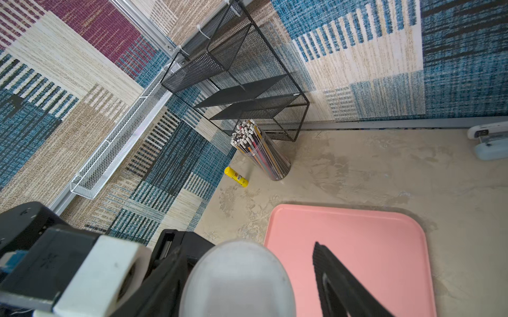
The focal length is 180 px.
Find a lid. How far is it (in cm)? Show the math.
Location: (236, 282)
Opposite edges: (187, 278), (289, 278)
Size in the image = 289 − 187 = 102 px
Actual size ≈ 5.4 cm
Depth = focal length × actual size ÷ size in the image = 180 × 5.4 ÷ 102 = 9.5 cm
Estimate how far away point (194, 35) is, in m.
0.468
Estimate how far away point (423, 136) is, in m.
0.366
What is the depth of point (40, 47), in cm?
45.3
